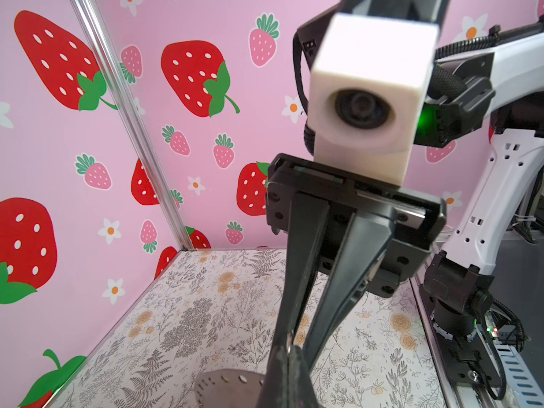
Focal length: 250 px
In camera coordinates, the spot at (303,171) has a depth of 14.4 cm.
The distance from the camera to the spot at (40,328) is 52.3 cm.
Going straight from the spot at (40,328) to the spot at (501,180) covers 86.5 cm.
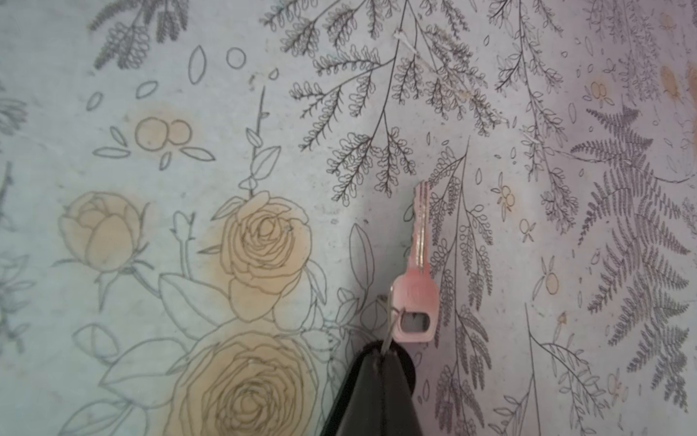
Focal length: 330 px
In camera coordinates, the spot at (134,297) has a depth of 9.1 cm.
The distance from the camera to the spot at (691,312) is 17.4 cm.
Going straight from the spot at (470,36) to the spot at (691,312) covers 19.8 cm.
